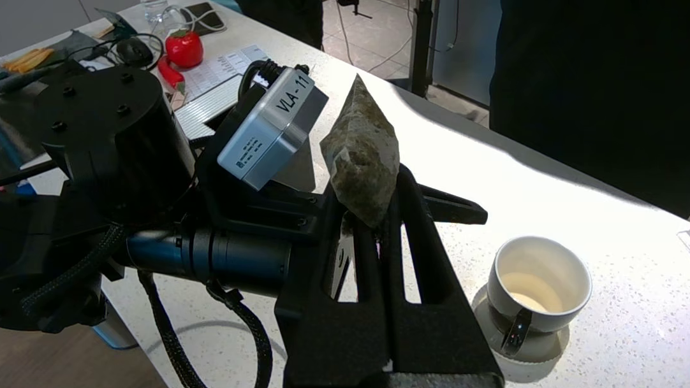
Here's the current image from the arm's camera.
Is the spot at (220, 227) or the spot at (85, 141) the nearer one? the spot at (85, 141)
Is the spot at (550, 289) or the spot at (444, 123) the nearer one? the spot at (550, 289)
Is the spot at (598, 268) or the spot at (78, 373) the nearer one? the spot at (598, 268)
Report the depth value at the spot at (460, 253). 533 mm
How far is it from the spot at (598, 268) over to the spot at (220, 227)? 471 mm
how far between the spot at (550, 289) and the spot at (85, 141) 437 mm
